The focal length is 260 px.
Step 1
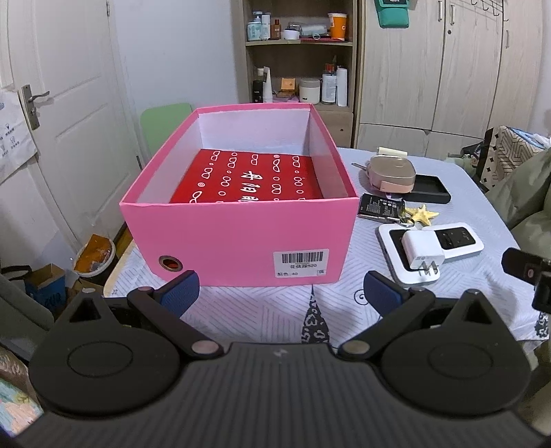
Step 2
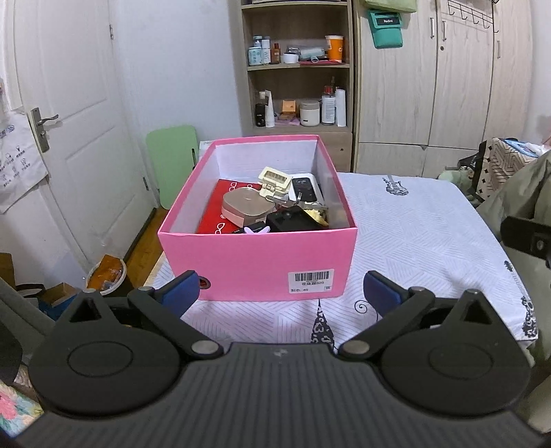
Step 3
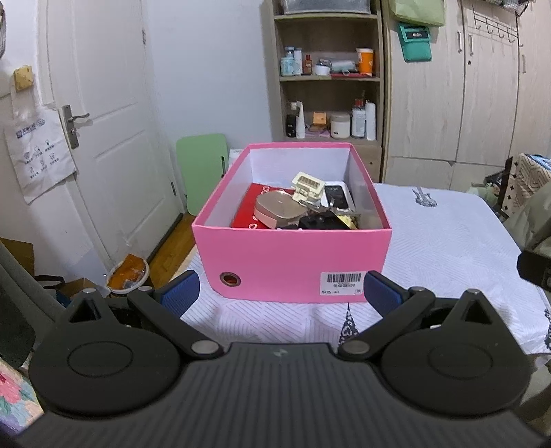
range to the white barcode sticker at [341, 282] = 10.7 inches
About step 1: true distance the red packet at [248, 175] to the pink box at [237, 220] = 7.7 inches
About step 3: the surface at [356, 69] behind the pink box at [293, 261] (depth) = 31.2 inches
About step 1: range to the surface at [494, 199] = 20.0 inches
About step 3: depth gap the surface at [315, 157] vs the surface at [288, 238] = 9.5 inches
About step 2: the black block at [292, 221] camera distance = 14.6 inches
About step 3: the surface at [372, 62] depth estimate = 39.3 inches
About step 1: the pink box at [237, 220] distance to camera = 7.9 inches
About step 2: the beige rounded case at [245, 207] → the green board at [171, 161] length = 53.7 inches
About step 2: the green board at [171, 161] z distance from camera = 61.2 inches
